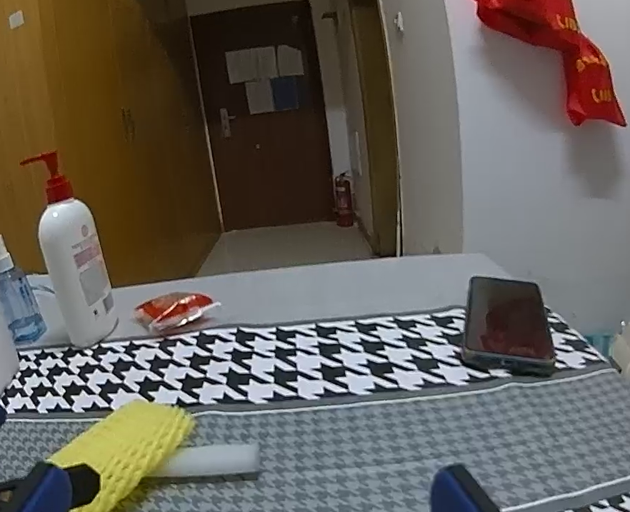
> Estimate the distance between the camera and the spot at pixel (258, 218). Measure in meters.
The spot at pixel (258, 218) sits about 3.92 meters away.
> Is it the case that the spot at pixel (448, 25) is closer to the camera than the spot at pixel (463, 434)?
No.
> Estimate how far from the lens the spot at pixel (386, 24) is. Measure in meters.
1.79 meters.
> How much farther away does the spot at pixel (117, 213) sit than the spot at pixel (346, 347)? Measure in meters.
Looks like 1.37 meters.
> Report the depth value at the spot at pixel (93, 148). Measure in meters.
Roughly 1.53 meters from the viewpoint.
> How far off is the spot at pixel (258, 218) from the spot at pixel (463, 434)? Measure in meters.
Close to 3.76 meters.
